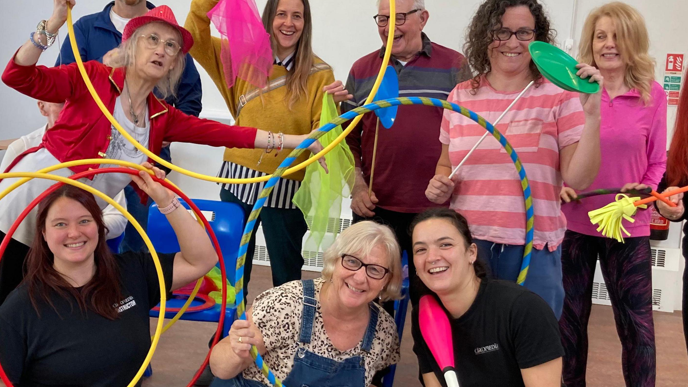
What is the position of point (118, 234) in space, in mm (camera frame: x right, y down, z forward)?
(-985, 180, 3194)

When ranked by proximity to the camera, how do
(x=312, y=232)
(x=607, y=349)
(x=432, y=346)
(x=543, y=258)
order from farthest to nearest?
(x=607, y=349) > (x=312, y=232) > (x=543, y=258) > (x=432, y=346)

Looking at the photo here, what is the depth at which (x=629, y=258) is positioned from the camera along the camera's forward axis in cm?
303

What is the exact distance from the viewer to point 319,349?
243cm

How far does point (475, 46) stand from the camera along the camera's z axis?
270cm

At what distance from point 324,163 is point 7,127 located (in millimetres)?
4660

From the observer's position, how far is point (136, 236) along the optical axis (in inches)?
145

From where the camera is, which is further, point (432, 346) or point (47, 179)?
point (47, 179)

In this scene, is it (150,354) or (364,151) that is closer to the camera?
(150,354)

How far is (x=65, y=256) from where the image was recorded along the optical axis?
7.70 feet

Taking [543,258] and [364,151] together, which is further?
[364,151]

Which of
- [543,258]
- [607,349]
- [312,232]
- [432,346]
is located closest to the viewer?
[432,346]

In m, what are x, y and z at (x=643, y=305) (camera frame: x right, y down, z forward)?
(1.29, 0.48, 3.02)

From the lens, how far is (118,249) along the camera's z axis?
3.44 metres

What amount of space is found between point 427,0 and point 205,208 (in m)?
2.97

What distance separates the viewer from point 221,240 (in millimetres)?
3469

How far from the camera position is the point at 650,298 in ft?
9.97

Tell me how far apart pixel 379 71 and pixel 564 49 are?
3373mm

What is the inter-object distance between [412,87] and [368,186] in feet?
1.67

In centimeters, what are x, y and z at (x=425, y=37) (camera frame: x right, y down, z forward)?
(38, -73, 337)

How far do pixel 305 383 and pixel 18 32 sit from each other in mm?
5407

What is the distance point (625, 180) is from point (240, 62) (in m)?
1.81

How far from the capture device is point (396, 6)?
10.6ft
